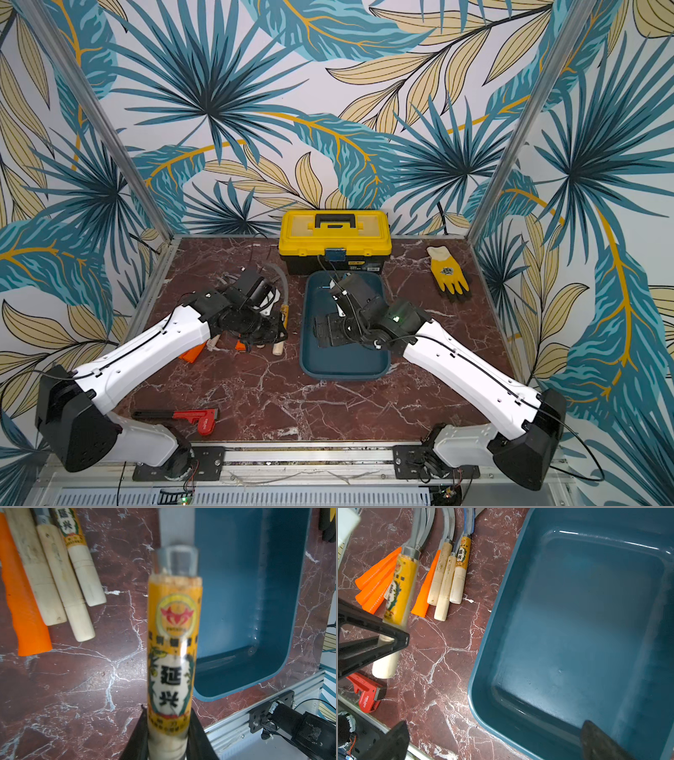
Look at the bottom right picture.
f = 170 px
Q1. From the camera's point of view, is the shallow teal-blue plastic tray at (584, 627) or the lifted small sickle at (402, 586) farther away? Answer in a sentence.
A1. Of the lifted small sickle at (402, 586) and the shallow teal-blue plastic tray at (584, 627), the more remote from the camera is the shallow teal-blue plastic tray.

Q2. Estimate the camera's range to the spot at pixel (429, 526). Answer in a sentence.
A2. The camera is separated from the spot at pixel (429, 526) by 38.2 cm.

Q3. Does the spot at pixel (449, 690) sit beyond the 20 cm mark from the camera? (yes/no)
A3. yes

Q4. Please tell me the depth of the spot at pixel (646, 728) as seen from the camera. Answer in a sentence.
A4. The spot at pixel (646, 728) has a depth from the camera of 23.8 cm.

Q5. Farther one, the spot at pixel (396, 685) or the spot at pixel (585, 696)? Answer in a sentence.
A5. Between the spot at pixel (396, 685) and the spot at pixel (585, 696), the greater distance from the camera belongs to the spot at pixel (396, 685).

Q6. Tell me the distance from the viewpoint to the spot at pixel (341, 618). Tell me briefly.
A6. The spot at pixel (341, 618) sits 12.8 cm from the camera.

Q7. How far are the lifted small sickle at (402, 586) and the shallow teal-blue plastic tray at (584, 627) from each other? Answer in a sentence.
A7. Between the lifted small sickle at (402, 586) and the shallow teal-blue plastic tray at (584, 627), the distance is 27.2 cm.

